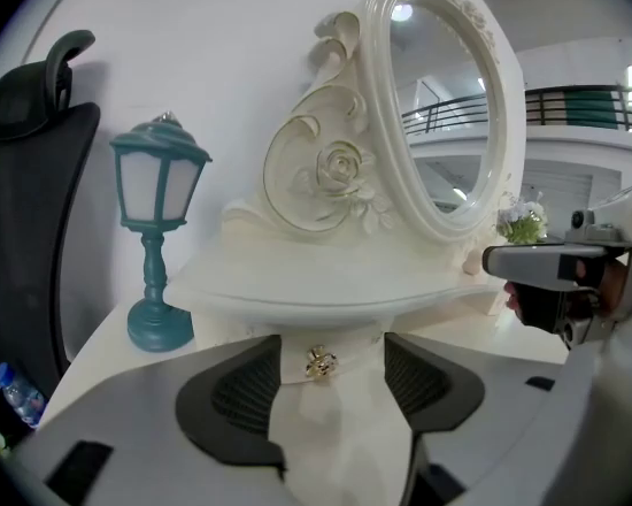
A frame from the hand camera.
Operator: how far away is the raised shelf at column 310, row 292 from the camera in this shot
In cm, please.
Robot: 10.4
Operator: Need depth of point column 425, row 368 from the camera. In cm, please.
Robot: 5.5
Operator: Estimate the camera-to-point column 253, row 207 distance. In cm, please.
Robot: 18.2
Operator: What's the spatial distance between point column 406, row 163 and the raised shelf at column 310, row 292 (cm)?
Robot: 22.3
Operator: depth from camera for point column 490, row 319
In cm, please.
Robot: 28.6
